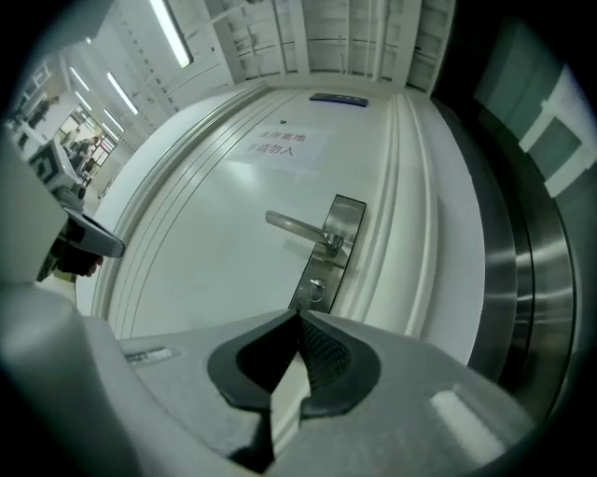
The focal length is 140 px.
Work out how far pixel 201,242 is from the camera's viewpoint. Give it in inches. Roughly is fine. 12 inches
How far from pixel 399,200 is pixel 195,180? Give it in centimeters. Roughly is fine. 61 centimeters
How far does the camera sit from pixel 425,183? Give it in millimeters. 229 millimeters
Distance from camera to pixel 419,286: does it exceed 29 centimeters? No
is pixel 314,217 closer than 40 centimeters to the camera Yes
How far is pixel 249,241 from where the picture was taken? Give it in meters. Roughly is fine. 0.29 meters
